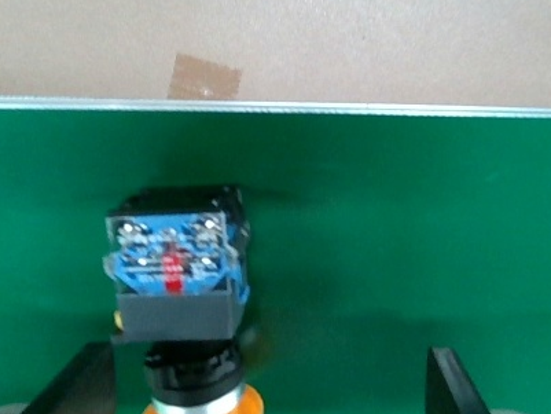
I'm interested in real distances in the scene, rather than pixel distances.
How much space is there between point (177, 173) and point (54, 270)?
5.3 centimetres

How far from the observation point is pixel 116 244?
0.148 metres

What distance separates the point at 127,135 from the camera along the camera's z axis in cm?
16.3

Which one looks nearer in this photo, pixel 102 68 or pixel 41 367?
pixel 41 367

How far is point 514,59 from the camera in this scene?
21.5cm

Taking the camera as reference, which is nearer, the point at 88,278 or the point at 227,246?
the point at 227,246

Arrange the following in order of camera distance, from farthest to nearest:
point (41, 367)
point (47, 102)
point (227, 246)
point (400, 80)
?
point (400, 80), point (41, 367), point (47, 102), point (227, 246)

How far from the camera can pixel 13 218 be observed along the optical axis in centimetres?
17.4

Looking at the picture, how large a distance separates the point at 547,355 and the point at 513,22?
0.431ft

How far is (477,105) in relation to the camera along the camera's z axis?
22.1 cm

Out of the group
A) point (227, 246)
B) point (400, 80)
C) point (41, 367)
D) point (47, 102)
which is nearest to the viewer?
point (227, 246)

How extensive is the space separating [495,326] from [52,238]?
0.145m

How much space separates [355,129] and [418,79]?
0.261ft

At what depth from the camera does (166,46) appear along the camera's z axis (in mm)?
226

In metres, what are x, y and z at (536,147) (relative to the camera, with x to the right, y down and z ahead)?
(0.079, -0.018, 0.154)

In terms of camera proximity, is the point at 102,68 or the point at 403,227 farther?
the point at 102,68

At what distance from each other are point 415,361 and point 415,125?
0.257ft

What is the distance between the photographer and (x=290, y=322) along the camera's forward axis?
177 millimetres

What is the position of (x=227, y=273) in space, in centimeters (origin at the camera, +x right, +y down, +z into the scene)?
(-1.3, 1.8, 14.7)

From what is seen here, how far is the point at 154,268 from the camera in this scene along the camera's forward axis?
0.485ft

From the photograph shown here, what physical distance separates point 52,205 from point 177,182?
0.133ft

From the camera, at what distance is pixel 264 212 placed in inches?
6.57

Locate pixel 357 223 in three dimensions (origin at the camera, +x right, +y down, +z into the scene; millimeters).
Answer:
(26, 5, 166)
